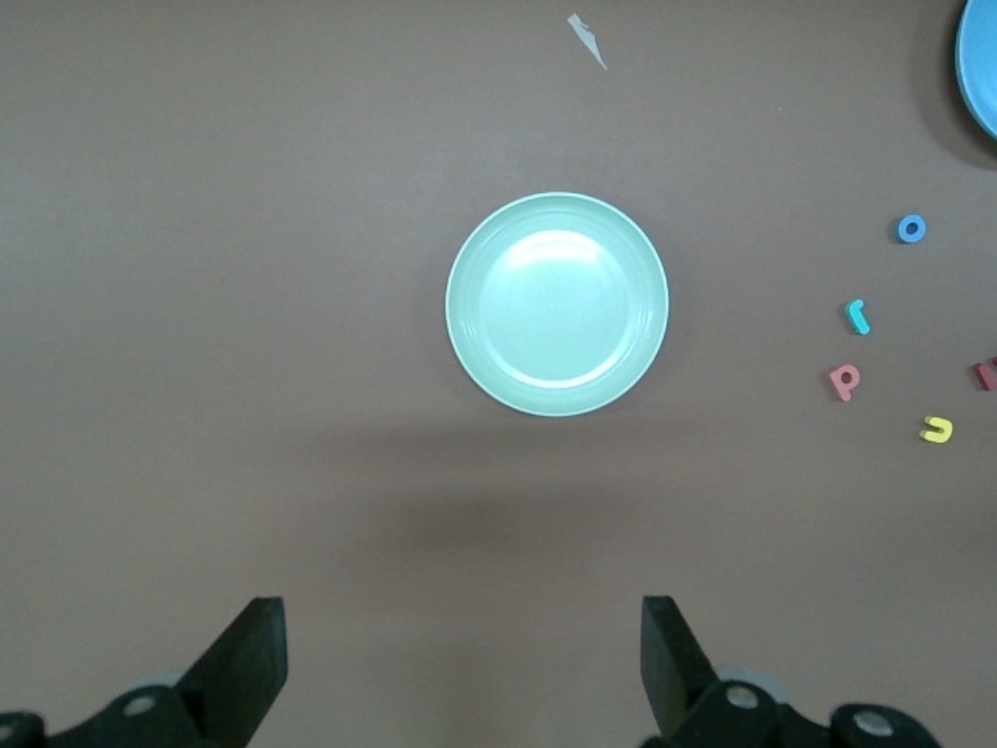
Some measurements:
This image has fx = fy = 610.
Wrist image vertical direction from the gripper's centerline for the green plate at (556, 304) = up
sideways alignment to the green plate (inches; count right as positive) = 2
the green plate forward separation from the gripper tips along the approach axis (inches) = 16
